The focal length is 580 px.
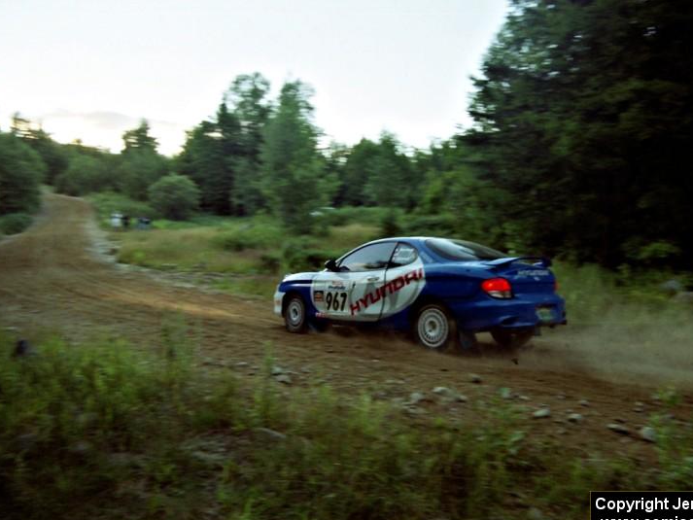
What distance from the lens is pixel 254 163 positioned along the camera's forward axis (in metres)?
69.3

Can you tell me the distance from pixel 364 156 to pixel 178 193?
22205mm

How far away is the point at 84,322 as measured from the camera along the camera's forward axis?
9.37m

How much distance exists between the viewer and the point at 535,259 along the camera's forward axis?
7053 millimetres

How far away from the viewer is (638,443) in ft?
13.6

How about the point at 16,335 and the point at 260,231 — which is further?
the point at 260,231

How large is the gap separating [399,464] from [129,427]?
2134 mm

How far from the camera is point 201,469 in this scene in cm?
390

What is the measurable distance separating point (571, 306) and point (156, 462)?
8361 mm

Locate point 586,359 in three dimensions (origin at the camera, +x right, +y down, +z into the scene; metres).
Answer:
(2.95, 1.22, 7.02)

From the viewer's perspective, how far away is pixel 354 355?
7330mm

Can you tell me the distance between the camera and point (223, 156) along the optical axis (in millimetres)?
74401

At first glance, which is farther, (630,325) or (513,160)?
(513,160)

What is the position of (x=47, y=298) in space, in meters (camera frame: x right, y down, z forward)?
(-6.44, 0.84, 12.51)

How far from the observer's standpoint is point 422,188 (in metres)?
31.6

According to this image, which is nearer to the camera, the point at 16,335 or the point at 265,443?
the point at 265,443

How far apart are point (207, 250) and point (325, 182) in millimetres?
6023

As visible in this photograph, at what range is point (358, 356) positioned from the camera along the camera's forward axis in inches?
286

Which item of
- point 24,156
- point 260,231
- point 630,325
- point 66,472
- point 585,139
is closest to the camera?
point 66,472

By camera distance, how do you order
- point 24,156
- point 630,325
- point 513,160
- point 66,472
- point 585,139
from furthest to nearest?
point 24,156 → point 513,160 → point 585,139 → point 630,325 → point 66,472

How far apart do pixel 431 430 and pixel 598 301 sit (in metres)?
7.12

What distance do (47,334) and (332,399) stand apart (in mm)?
4601

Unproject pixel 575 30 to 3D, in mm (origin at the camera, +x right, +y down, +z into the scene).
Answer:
(5073, -5070, 12629)
